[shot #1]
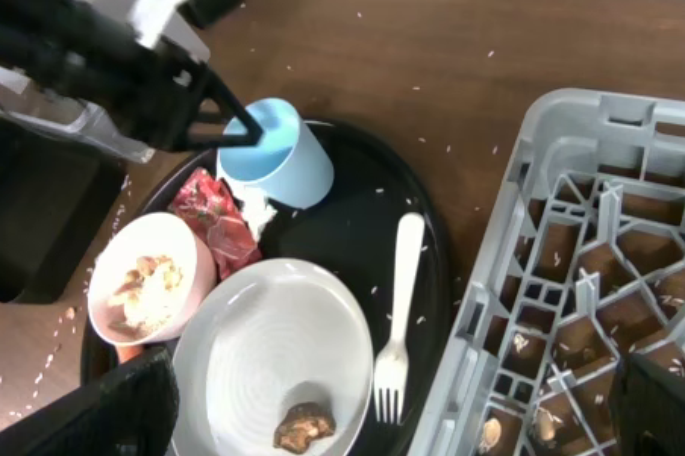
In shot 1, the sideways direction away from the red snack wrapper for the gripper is right.
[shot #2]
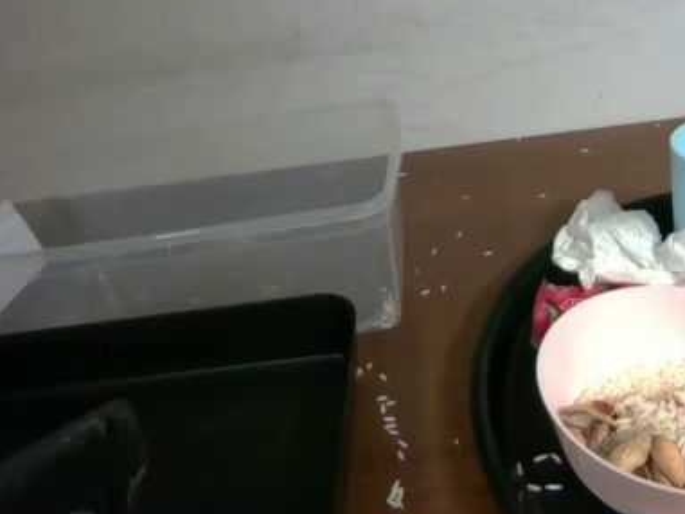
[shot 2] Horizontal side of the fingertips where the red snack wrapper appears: right
